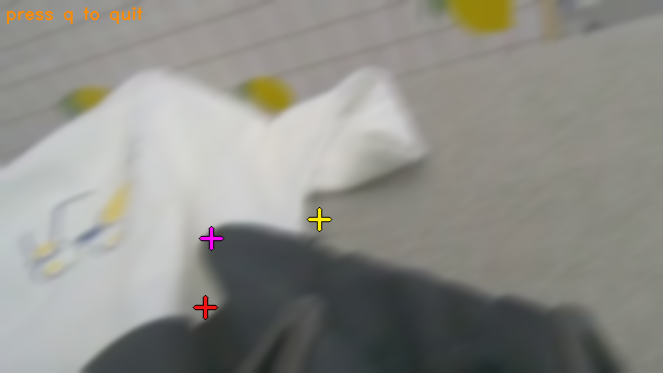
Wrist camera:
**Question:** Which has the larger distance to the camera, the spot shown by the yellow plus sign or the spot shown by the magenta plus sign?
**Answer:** the spot shown by the yellow plus sign

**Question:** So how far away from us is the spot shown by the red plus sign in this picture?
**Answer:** 22.3 cm

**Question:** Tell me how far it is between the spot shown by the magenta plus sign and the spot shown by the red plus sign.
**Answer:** 2.6 cm

